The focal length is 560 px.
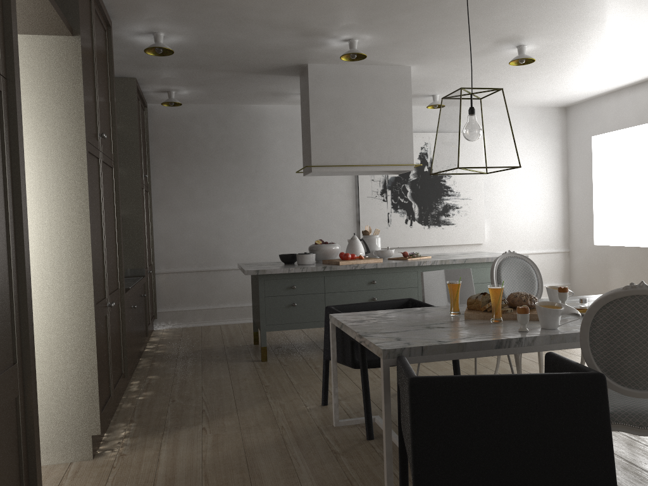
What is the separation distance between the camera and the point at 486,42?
4233mm

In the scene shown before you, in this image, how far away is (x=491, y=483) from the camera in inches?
62.3

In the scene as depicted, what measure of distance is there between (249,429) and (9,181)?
71.8 inches

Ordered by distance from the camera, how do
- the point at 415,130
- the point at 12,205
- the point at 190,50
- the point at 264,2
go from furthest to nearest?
the point at 415,130 > the point at 190,50 > the point at 264,2 > the point at 12,205

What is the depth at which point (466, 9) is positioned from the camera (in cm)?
355

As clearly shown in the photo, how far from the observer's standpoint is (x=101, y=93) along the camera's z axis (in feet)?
10.6

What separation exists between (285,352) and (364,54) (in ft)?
7.90

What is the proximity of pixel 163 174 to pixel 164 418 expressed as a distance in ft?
11.1

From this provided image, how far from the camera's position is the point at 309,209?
6.28 metres

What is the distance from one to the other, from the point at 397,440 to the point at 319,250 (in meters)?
2.22

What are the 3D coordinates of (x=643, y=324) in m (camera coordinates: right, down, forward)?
(1.03, 0.26, 1.81)

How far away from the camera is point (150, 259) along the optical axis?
5835 mm

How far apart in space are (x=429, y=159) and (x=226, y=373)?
12.1 ft

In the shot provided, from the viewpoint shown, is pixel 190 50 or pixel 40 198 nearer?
pixel 40 198

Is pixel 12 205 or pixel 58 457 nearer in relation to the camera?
pixel 12 205

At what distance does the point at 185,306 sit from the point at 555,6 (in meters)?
4.42

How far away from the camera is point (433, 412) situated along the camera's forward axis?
5.31ft

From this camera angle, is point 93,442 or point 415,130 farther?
point 415,130

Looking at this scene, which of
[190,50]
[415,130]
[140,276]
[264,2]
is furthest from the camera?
[415,130]

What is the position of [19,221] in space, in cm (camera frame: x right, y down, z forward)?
(-87, -6, 159)

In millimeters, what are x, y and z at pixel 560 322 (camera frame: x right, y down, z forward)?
(1030, 346, 2445)

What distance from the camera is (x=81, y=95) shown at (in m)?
2.54

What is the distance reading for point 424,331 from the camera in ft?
7.74
